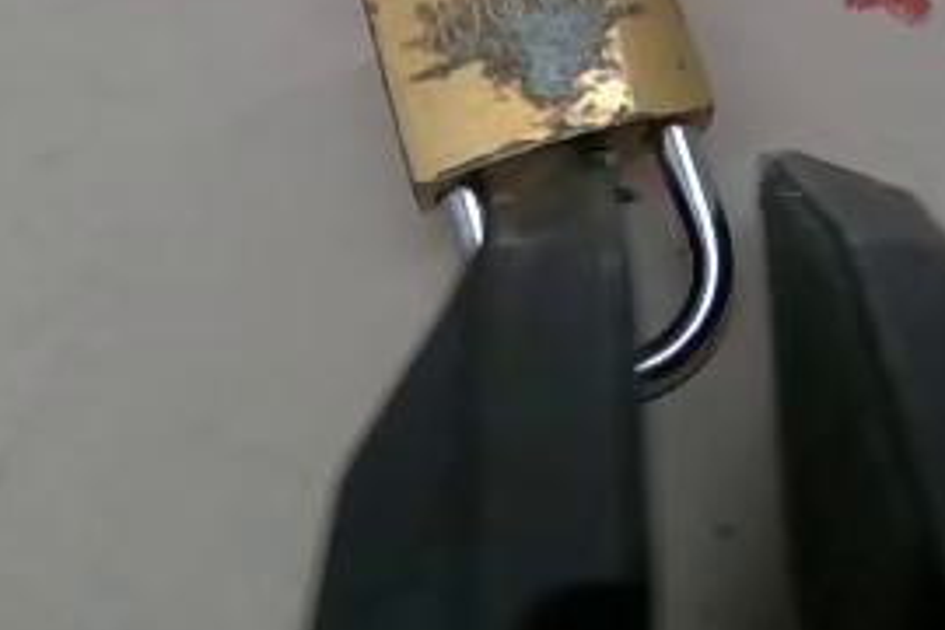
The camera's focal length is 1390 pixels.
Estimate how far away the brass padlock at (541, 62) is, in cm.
11.4
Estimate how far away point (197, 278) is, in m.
0.117
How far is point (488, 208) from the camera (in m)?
0.108
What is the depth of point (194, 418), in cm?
10.8
